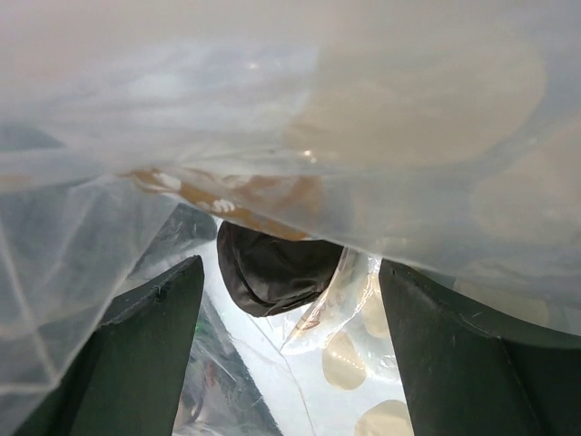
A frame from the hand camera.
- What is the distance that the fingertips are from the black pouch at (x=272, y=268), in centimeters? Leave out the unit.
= 1.8
